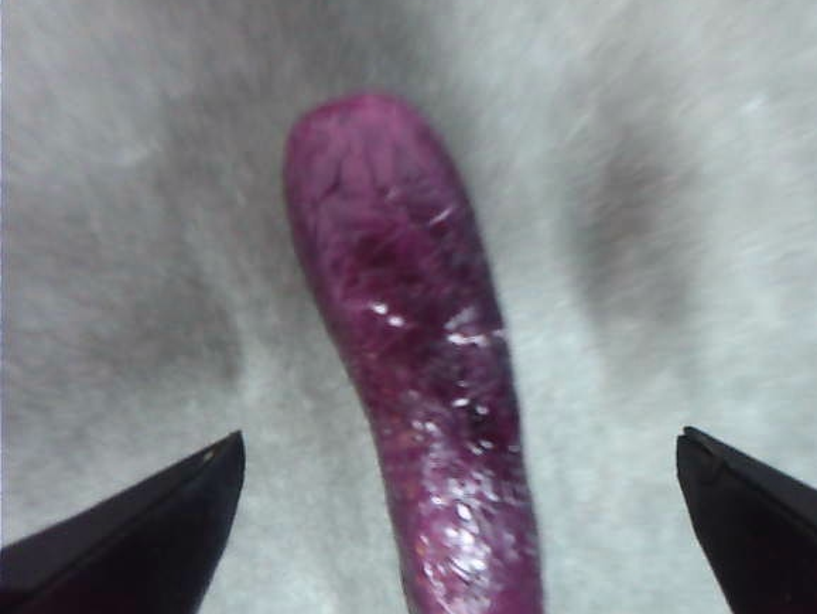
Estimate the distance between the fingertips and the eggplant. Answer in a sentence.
The Euclidean distance from the gripper fingertips to the eggplant is 1.6 centimeters.

